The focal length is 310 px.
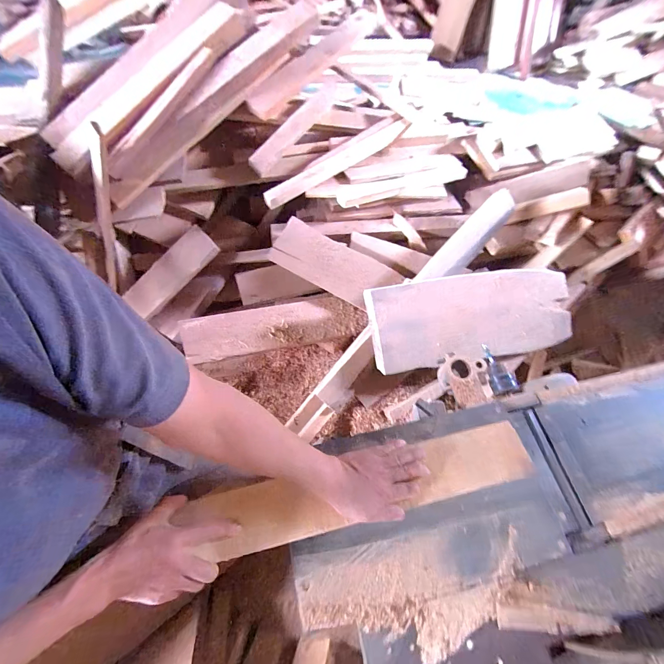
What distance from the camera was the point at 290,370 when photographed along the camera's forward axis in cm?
137.0

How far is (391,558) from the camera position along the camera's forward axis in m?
0.51

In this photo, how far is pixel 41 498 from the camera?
0.26 metres

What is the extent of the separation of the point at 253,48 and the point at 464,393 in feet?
4.87

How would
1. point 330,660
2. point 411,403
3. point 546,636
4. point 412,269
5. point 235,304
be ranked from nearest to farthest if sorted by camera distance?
1. point 546,636
2. point 330,660
3. point 411,403
4. point 412,269
5. point 235,304

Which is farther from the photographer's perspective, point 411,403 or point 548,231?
point 548,231

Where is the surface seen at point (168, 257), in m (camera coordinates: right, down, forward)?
(-0.733, -0.332, 1.378)

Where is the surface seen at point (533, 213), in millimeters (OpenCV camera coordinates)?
(895, -527, 1363)

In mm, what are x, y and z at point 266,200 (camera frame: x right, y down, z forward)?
(-261, -521, 1218)

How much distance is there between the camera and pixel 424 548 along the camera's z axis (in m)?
0.52

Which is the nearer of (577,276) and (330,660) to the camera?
(330,660)

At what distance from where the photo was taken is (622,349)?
4.951ft

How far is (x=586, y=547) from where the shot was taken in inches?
20.72

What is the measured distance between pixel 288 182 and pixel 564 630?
4.585 ft

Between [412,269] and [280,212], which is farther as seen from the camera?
[280,212]

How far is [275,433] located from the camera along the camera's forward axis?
39.0cm

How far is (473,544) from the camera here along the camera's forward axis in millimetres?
522

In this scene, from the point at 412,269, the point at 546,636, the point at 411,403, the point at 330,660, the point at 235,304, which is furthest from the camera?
the point at 235,304

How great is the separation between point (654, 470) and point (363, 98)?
200.3cm

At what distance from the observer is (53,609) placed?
34.3cm

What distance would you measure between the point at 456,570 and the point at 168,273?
1.46 meters

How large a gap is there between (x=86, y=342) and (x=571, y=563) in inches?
29.20

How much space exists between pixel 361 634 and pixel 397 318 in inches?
31.88
